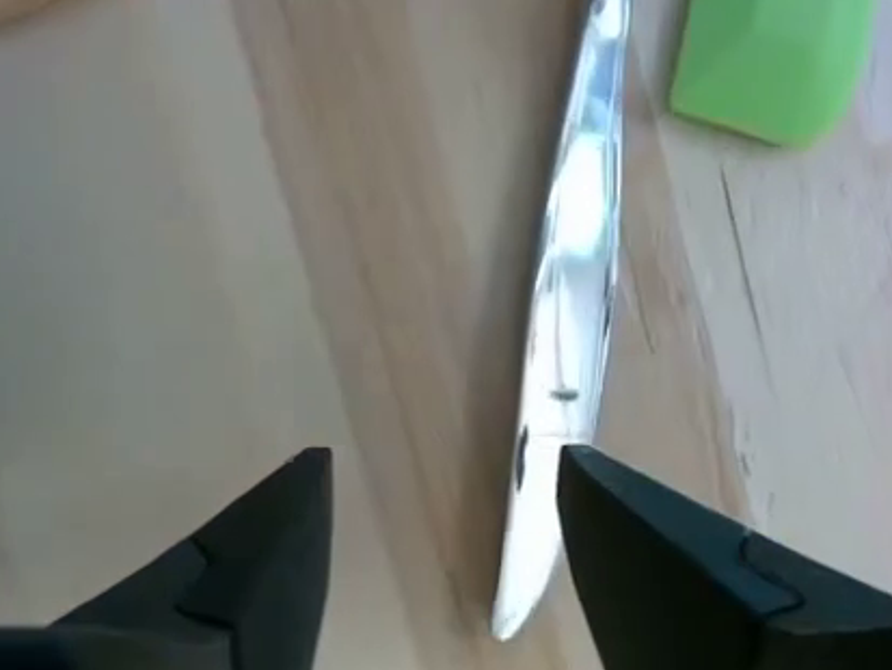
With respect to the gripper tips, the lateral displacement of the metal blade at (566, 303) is 21 millimetres to the right.
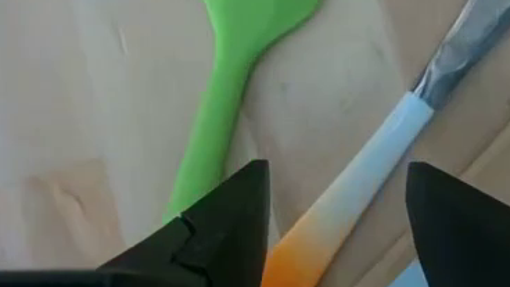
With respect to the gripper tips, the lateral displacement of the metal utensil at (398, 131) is 18 millimetres to the right.
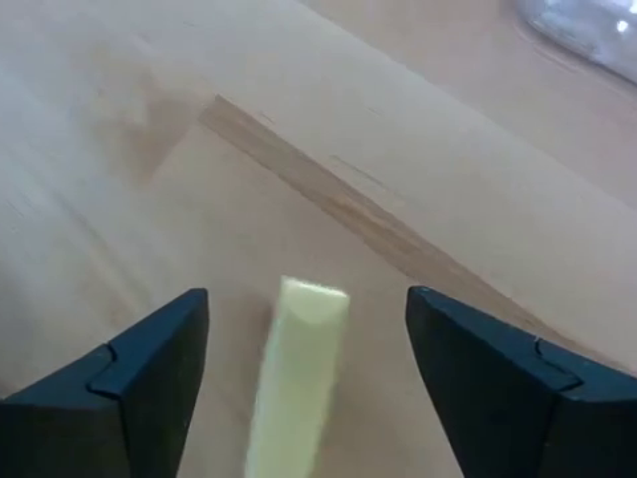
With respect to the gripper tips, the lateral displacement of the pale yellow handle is 5 millimetres to the left.
